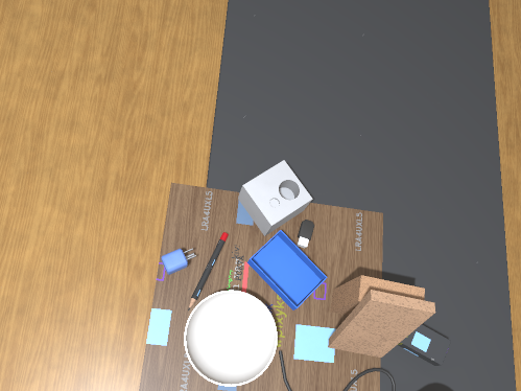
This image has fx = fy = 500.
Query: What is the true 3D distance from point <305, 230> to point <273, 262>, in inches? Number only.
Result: 3.2
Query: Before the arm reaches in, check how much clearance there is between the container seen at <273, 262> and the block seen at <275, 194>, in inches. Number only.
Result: 0.4
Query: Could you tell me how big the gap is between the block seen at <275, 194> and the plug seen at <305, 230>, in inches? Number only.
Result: 0.6
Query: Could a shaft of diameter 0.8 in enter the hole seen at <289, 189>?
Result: Yes
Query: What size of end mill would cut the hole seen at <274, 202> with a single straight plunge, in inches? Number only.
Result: 0.7
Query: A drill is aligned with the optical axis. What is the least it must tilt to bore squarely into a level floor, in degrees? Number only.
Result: 22
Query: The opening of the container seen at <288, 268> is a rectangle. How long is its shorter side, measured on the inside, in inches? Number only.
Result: 2.9
